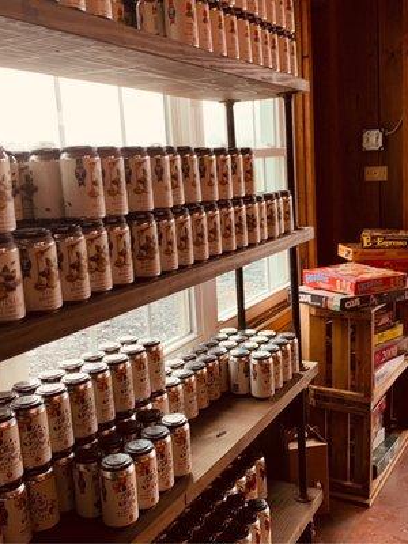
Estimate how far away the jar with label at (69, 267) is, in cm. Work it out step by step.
Edge pixels: (65, 222), (79, 301)
True size ≈ 14.8 cm
Size in the image = √((79 - 65)² + (301 - 222)²) = 80 px
Focal length ≈ 570 px
Distance = focal length · true size / size in the image = 570 · 14.8 / 80 = 105.5 cm
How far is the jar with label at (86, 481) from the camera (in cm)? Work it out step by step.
Edge pixels: (87, 445), (87, 518)
True size ≈ 15.4 cm
Size in the image = 518 - 445 = 73 px
Distance = focal length · true size / size in the image = 570 · 15.4 / 73 = 120.2 cm
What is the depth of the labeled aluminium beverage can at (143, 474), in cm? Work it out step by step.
Edge pixels: (137, 439), (153, 507)
True size ≈ 14.9 cm
Size in the image = √((153 - 137)² + (507 - 439)²) = 70 px
Distance = focal length · true size / size in the image = 570 · 14.9 / 70 = 121.3 cm
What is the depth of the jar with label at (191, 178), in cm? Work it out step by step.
Edge pixels: (186, 145), (194, 203)
True size ≈ 15.0 cm
Size in the image = √((194 - 186)² + (203 - 145)²) = 59 px
Distance = focal length · true size / size in the image = 570 · 15.0 / 59 = 144.9 cm
